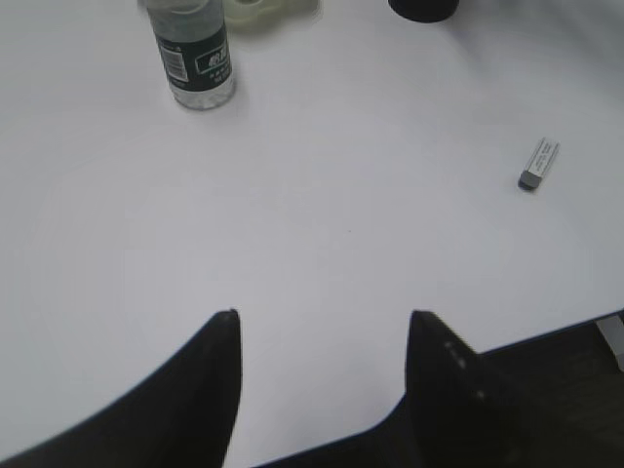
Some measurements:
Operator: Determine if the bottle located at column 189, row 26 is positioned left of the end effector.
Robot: Yes.
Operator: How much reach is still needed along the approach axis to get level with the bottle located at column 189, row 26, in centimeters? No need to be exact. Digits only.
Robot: 29
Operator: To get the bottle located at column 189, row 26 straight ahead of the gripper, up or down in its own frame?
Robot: up
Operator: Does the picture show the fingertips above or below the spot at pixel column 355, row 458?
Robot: Above.
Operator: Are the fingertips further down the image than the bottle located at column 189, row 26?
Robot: Yes.
